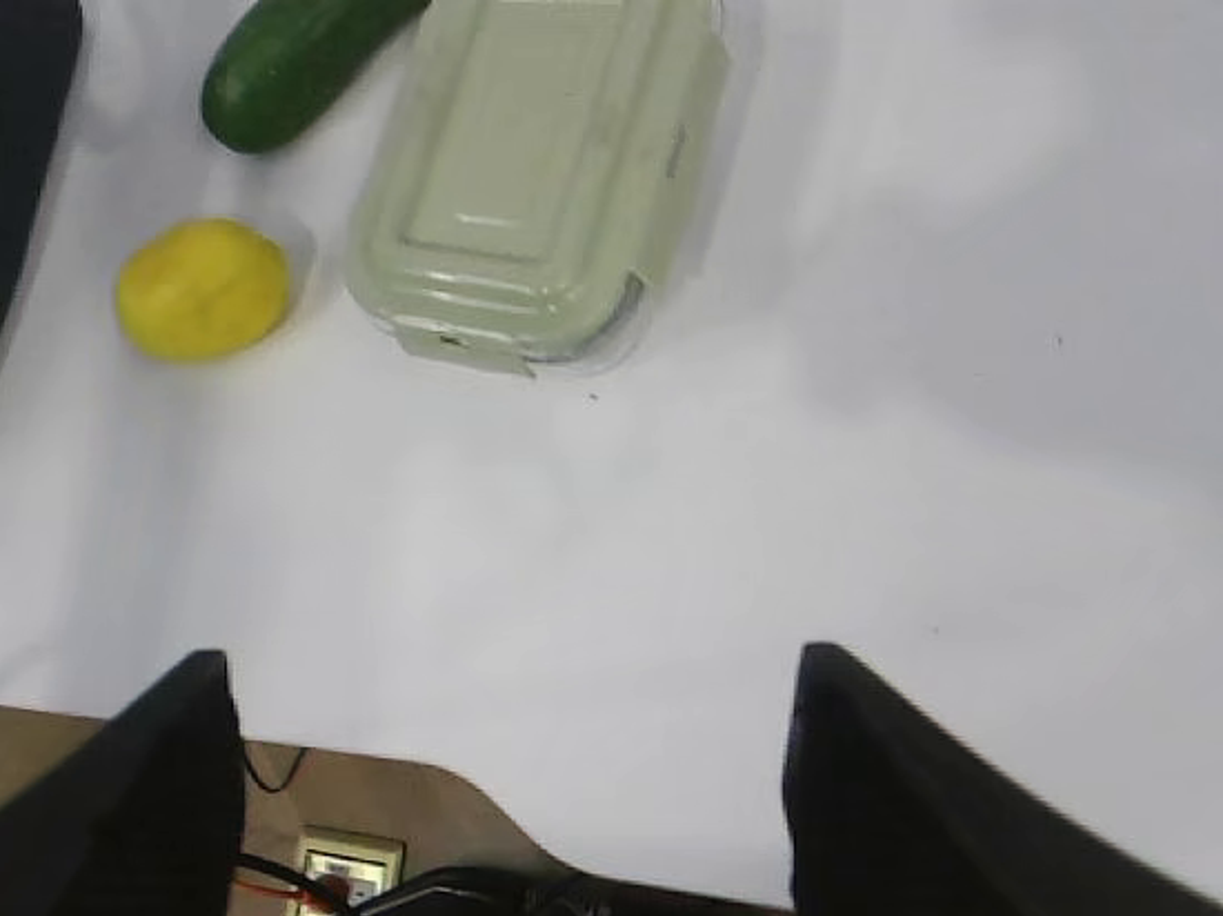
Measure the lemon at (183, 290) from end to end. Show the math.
Physical span ~ 6.1 cm
Endpoints: (116, 290), (287, 290)
Span in the image = 287 - 116 = 171 px
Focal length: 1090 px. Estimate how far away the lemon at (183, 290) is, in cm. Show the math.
Distance = focal length * physical span / span in the image = 1090 * 6.1 / 171 = 38.9 cm
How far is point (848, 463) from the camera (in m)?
0.343
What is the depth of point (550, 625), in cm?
36.0
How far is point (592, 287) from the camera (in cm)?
32.3
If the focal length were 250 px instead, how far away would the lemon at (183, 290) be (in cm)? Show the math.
Distance = focal length * physical span / span in the image = 250 * 6.1 / 171 = 8.9 cm
